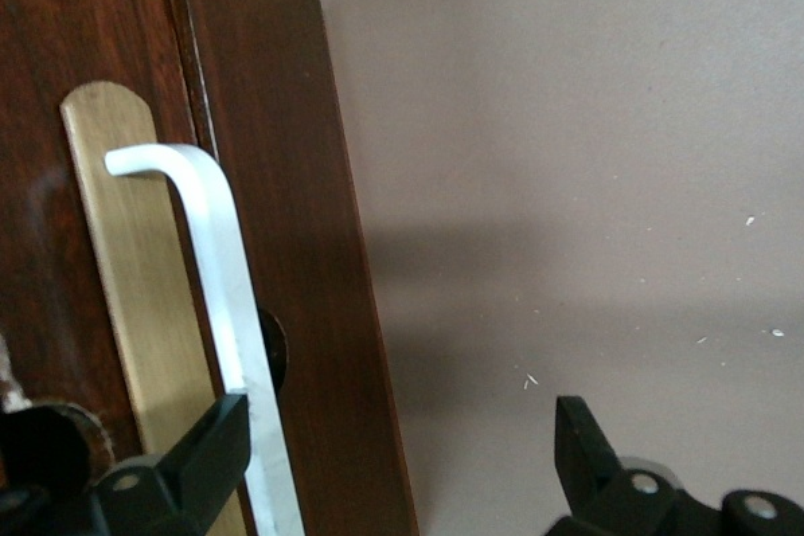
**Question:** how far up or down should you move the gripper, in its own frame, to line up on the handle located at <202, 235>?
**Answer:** 0.061m up

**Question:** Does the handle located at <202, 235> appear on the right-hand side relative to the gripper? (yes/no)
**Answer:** No

